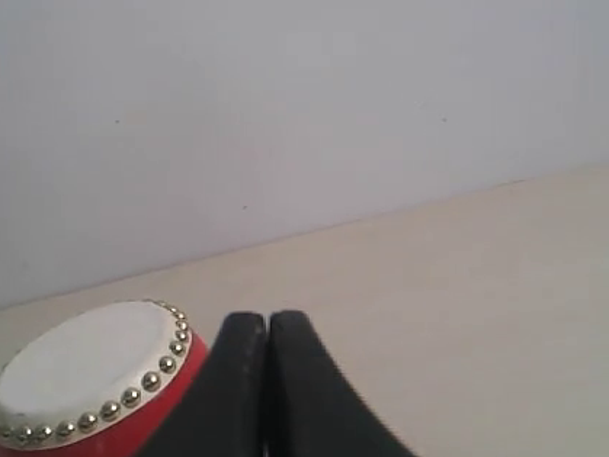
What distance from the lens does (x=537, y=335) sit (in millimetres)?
489

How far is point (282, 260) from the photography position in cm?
68.6

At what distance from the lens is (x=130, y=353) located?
39.4 cm

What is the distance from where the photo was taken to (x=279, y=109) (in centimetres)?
66.8

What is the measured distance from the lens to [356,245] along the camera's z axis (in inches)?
26.45

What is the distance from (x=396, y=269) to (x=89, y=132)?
1.045 ft

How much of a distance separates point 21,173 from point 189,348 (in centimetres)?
38.7

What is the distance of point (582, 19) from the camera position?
0.630 meters

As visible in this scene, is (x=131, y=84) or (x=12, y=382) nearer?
(x=12, y=382)

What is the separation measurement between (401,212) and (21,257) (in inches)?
15.61

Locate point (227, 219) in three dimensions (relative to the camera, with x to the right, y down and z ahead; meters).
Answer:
(-0.078, -0.009, 0.723)

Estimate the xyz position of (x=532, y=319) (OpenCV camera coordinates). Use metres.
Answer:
(0.153, 0.061, 0.504)

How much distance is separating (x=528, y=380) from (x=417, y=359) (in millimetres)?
74

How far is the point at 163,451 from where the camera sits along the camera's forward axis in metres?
0.077

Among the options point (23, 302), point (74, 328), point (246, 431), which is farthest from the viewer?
point (23, 302)

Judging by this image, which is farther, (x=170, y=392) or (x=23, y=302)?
(x=23, y=302)

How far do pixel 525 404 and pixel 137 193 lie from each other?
42.4 centimetres

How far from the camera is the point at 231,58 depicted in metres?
0.644

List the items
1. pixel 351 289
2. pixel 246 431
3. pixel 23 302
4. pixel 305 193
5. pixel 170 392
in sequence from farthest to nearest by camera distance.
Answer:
1. pixel 23 302
2. pixel 305 193
3. pixel 351 289
4. pixel 170 392
5. pixel 246 431

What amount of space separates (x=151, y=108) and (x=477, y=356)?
371 mm

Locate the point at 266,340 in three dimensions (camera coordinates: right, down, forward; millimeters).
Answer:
(-5, 16, 105)

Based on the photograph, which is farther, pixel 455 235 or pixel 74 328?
pixel 455 235

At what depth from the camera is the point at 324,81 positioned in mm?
656
